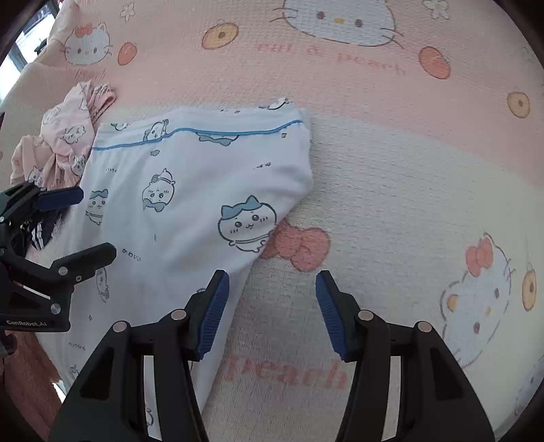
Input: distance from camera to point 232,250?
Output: 12.2 centimeters
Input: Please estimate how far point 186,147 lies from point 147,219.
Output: 6.1 centimeters
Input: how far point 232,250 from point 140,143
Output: 13.6 centimeters
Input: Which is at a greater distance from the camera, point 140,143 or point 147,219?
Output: point 140,143
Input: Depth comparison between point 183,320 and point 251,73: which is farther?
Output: point 251,73
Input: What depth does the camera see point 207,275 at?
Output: 12.1 centimeters
